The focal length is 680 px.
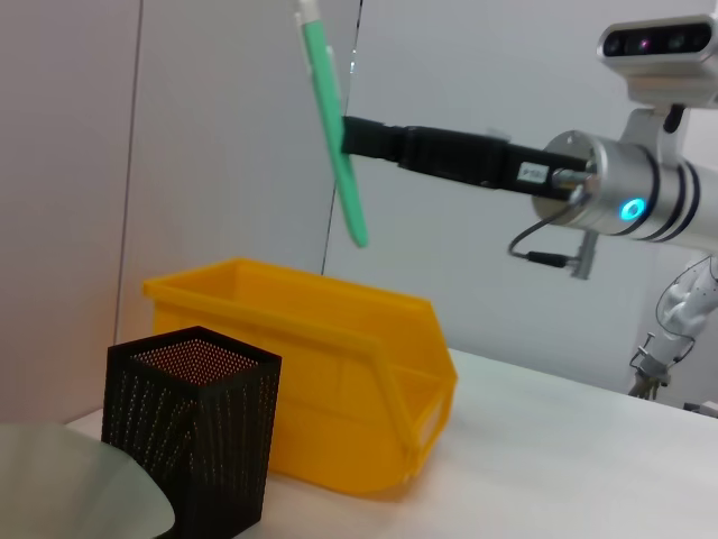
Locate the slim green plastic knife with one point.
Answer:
(333,124)

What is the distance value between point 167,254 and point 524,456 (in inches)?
13.79

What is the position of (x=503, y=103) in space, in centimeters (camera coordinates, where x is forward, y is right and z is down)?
(82.2, 18.1, -20.2)

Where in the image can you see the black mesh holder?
(193, 431)

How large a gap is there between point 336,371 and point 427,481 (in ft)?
0.429

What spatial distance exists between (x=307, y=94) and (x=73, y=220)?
0.367m

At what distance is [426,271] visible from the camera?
886 millimetres

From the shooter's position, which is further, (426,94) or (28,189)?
(426,94)

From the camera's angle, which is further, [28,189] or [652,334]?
[652,334]

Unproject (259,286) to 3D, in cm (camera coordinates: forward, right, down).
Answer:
(60.3, -8.1, 1.3)

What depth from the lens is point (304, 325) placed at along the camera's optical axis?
45.0cm

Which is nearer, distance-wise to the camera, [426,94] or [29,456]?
[29,456]

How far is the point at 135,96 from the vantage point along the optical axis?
1.689 feet

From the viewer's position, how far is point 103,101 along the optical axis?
486 millimetres

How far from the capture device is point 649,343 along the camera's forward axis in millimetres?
2006

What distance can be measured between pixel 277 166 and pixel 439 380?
313 mm

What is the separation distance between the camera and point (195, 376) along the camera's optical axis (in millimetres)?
443

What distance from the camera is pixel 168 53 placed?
0.538 metres

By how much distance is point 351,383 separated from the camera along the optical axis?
0.450m
